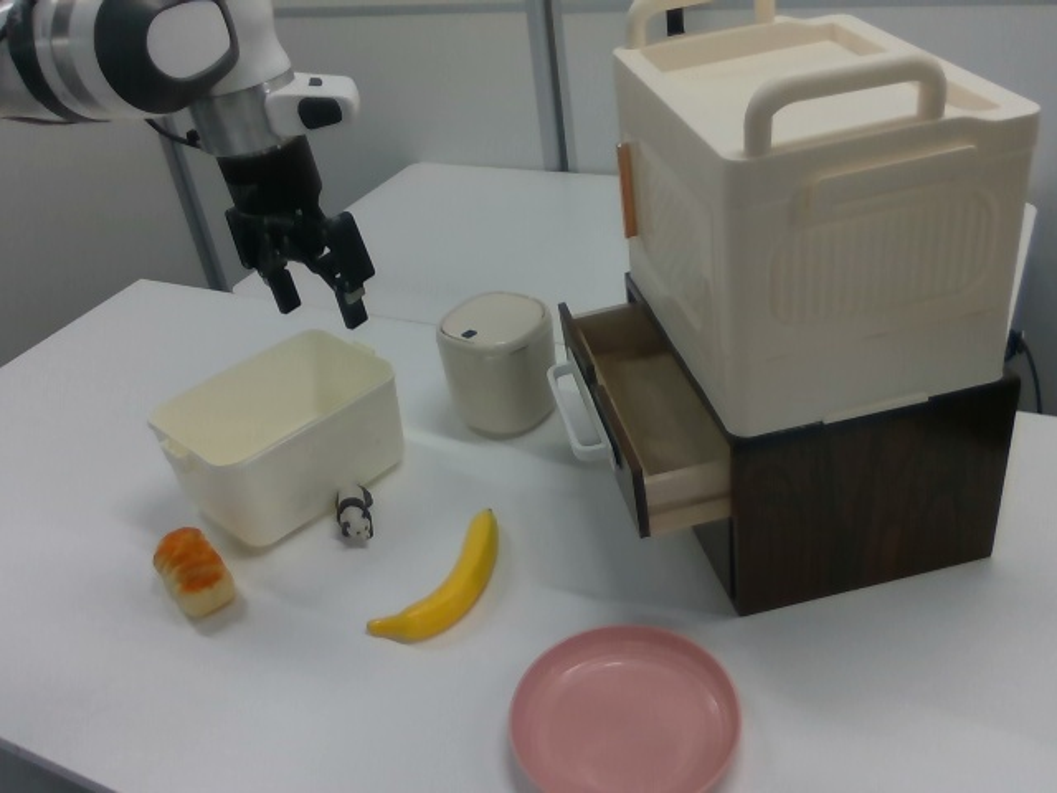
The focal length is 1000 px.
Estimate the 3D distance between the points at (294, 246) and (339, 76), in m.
0.144
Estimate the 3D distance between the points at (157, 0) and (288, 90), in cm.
12.6
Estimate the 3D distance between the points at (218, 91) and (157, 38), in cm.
9.0
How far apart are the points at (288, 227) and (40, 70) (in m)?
0.221
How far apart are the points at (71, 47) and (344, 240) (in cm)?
24.2
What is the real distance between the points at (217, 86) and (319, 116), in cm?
7.9
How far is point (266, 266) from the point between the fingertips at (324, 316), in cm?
6.7
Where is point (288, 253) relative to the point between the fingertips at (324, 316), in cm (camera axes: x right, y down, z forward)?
-2.3, -5.1, -4.2
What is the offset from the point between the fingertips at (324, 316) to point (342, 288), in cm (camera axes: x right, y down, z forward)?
2.8, -1.9, -6.2
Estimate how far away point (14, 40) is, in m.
0.693
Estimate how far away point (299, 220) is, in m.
0.830
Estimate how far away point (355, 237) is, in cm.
83.0
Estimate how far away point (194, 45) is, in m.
0.690
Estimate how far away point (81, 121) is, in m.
0.738
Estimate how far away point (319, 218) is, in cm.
83.6
